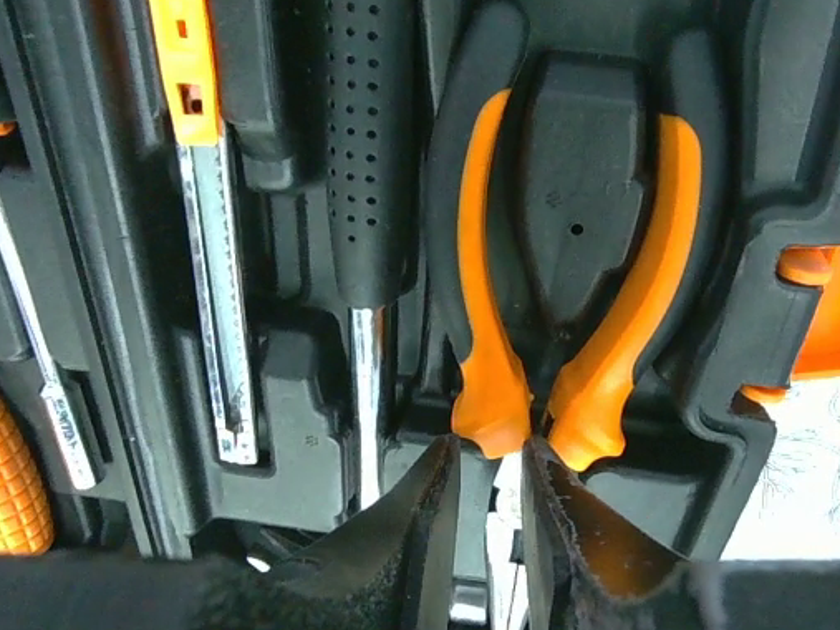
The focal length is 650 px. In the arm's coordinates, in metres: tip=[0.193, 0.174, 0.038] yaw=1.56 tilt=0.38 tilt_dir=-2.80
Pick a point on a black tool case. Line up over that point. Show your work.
Black tool case: at (809, 37)
Where the gripper would land: (491, 440)
Offset right in the picture ≈ 0.053 m
Offset up in the picture ≈ 0.085 m
Picture right, in the arm's axes = (cos(yaw), sin(yaw)) = (cos(1.56), sin(1.56)) = (0.011, 1.000)
Picture up, in the arm's axes = (-sin(yaw), cos(yaw)) = (-1.000, 0.011)
Move = offset right × picture right + offset up × picture up = 0.053 × (0.011, 1.000) + 0.085 × (-1.000, 0.011) = (-0.084, 0.054) m
Target = tip + move = (0.193, 0.174) + (-0.084, 0.054) = (0.109, 0.228) m
Length of the move = √((-0.084)² + 0.054²) = 0.100 m
Lined up already (within 0.02 m)? 0.100 ≥ 0.02, so no
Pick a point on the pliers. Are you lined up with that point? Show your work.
Pliers: at (595, 383)
Where the gripper would land: (491, 440)
Offset right in the picture ≈ 0.023 m
Offset up in the picture ≈ 0.014 m
Picture right, in the arm's axes = (cos(yaw), sin(yaw)) = (cos(1.56), sin(1.56)) = (0.011, 1.000)
Picture up, in the arm's axes = (-sin(yaw), cos(yaw)) = (-1.000, 0.011)
Move = offset right × picture right + offset up × picture up = 0.023 × (0.011, 1.000) + 0.014 × (-1.000, 0.011) = (-0.014, 0.023) m
Target = tip + move = (0.193, 0.174) + (-0.014, 0.023) = (0.179, 0.197) m
Length of the move = √((-0.014)² + 0.023²) = 0.027 m
Lined up (within 0.02 m)? 0.027 ≥ 0.02, so no
